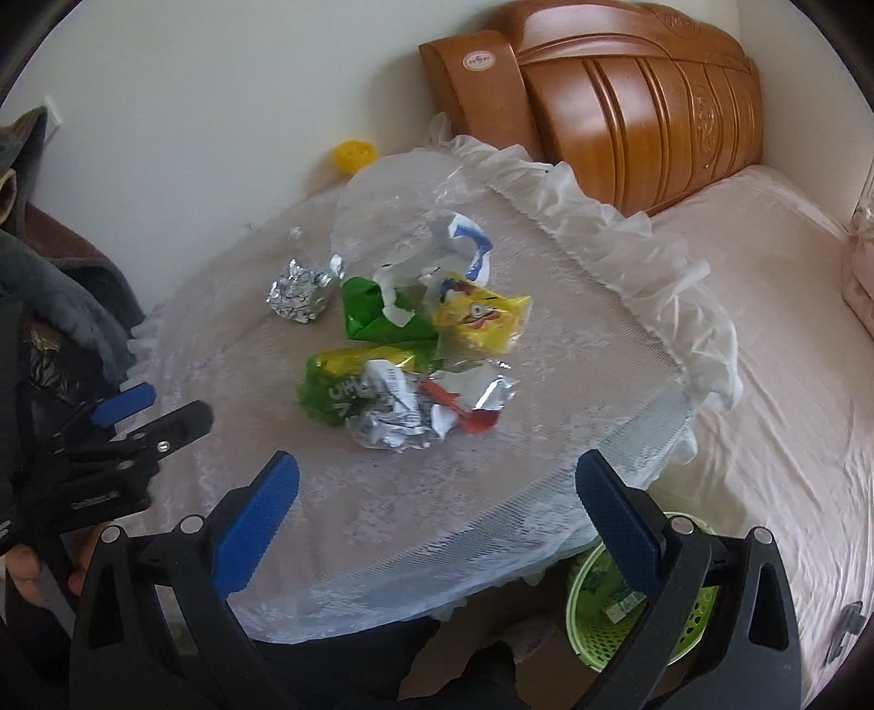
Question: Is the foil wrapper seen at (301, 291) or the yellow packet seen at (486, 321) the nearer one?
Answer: the yellow packet

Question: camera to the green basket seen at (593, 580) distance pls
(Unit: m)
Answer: It's 0.486 m away.

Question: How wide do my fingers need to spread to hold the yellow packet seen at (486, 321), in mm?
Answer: I'd estimate 45 mm.

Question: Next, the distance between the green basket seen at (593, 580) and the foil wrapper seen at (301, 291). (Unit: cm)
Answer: My estimate is 68.3 cm.

